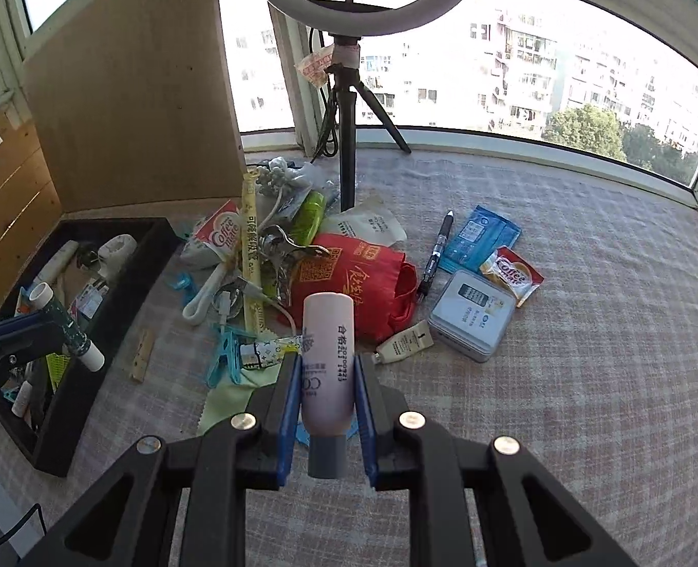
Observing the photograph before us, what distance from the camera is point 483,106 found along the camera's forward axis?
42.4cm

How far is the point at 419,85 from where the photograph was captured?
1.389 ft

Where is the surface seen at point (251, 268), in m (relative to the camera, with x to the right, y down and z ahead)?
(-0.098, -0.015, 0.311)

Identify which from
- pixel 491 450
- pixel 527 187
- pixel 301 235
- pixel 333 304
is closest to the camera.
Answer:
pixel 491 450

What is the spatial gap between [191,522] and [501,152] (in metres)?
0.553

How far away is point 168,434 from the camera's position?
0.757ft

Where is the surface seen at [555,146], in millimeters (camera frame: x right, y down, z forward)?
(373, -239, 436)

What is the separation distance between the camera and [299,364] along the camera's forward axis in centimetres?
11.2

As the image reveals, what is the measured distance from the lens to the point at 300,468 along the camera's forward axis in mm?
214

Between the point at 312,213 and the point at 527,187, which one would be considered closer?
the point at 312,213

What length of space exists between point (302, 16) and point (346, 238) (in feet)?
0.833

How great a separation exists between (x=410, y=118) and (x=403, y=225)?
0.767 ft

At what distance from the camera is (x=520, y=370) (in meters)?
0.246

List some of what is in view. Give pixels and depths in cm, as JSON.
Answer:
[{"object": "green tube", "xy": [67, 326], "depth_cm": 12.8}, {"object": "pen", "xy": [437, 255], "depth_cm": 31.9}, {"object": "pale pink tube", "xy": [326, 326], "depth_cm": 11.6}, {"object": "red pouch", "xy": [356, 280], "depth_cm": 26.9}, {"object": "grey tin", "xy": [470, 316], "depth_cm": 25.9}]

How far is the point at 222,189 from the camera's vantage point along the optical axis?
433 mm

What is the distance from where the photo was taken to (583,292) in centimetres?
28.6

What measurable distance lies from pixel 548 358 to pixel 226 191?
1.523 feet

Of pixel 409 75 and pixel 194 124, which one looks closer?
pixel 194 124
